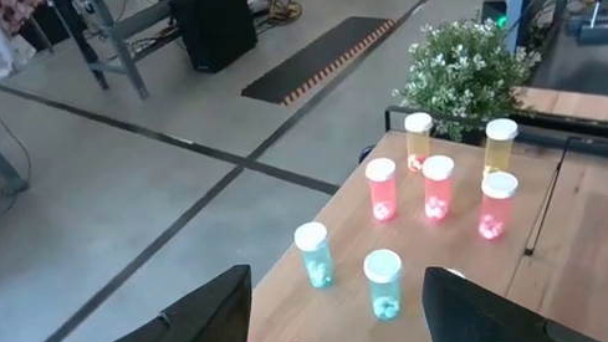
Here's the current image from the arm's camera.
From this view, does the pink bottle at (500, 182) appear wider than 0.013 m?
[A] Yes [B] No
A
In which direction, left or right, would the pink bottle need to slide to be horizontally centred in this wrist-camera image?
[A] right [B] left
B
